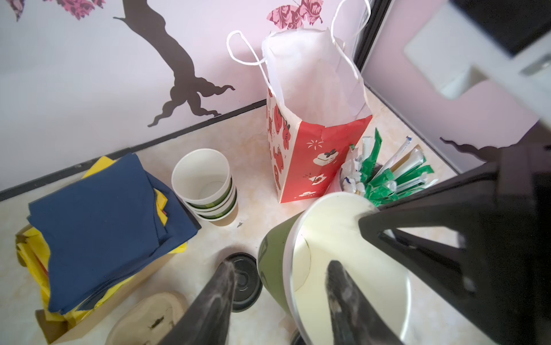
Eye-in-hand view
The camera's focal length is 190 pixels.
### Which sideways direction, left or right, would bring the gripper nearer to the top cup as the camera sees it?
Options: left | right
left

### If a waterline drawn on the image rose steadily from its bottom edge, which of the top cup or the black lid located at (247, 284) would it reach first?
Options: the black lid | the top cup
the black lid

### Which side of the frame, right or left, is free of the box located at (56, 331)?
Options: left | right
right

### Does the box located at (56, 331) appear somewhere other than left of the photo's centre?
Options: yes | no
no

